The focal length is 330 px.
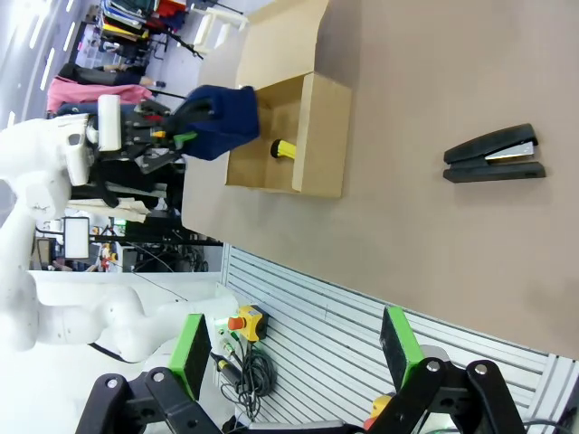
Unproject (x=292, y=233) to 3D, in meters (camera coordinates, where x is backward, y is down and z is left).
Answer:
(-0.607, 0.019, -0.004)

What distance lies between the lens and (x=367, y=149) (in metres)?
0.47

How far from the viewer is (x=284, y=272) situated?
0.84m

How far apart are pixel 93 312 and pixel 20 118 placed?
593.2 cm

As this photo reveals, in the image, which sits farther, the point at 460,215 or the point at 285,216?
the point at 285,216

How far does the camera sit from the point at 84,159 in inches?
15.76

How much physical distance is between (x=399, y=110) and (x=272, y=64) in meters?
0.24

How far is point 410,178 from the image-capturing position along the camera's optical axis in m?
0.41

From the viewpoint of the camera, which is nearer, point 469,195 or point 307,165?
point 469,195

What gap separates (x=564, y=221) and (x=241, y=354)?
3.042ft

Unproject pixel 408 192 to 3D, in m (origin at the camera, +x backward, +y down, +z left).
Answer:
(-0.417, -0.041, -0.157)

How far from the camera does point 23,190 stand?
15.99 inches

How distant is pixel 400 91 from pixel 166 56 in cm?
593.4

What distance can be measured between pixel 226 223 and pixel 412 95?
55.1 cm

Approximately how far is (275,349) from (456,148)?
0.72m

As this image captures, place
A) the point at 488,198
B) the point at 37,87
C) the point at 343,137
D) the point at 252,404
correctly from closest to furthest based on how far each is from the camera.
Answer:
1. the point at 488,198
2. the point at 343,137
3. the point at 252,404
4. the point at 37,87

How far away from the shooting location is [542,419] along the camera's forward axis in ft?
1.07

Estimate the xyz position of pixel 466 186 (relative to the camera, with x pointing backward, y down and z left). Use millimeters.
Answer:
(-350, -43, -209)

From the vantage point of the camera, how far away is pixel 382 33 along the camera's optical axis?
0.45 m

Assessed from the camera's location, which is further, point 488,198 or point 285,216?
point 285,216

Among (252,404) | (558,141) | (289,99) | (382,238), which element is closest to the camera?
(558,141)

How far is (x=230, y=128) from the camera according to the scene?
0.49 m

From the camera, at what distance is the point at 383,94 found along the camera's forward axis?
1.470ft
